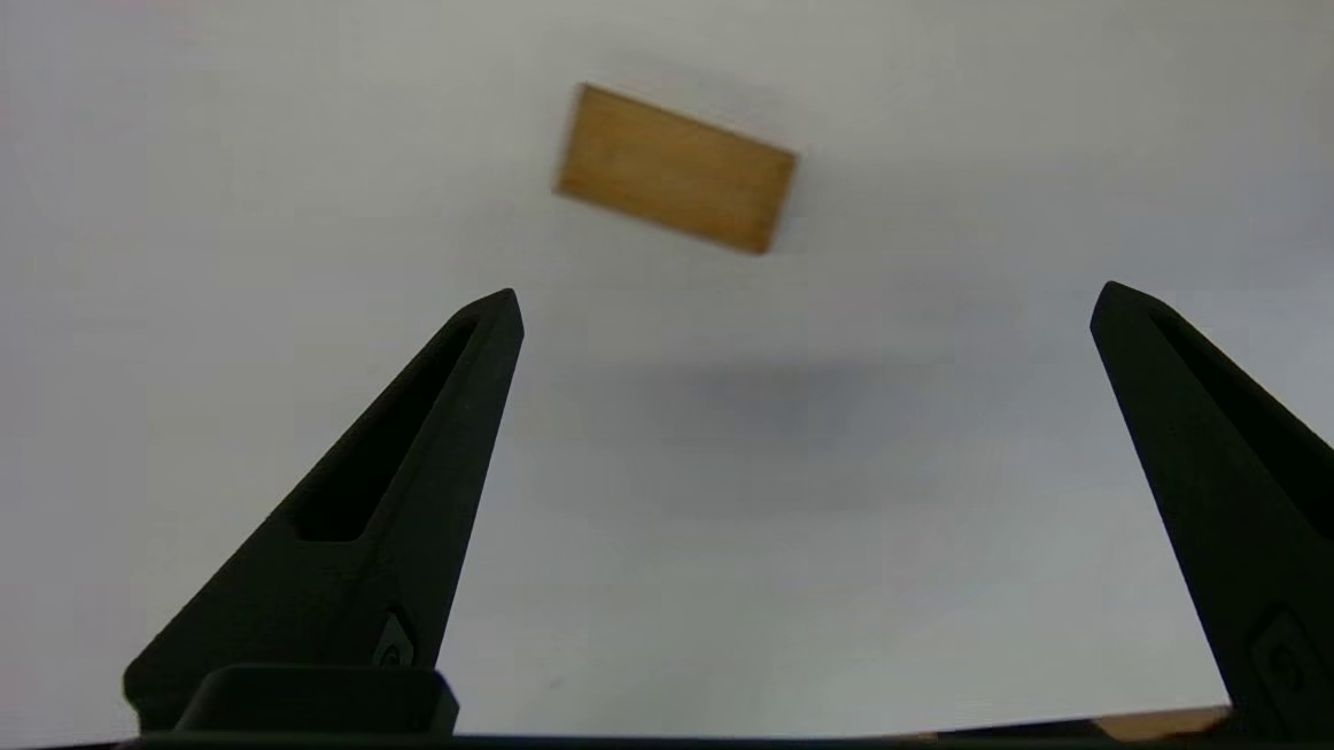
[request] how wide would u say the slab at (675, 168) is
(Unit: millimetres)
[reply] around 29 millimetres
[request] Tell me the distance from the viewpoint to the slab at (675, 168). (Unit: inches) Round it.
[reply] around 8 inches
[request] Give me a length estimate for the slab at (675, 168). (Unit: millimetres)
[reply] around 60 millimetres
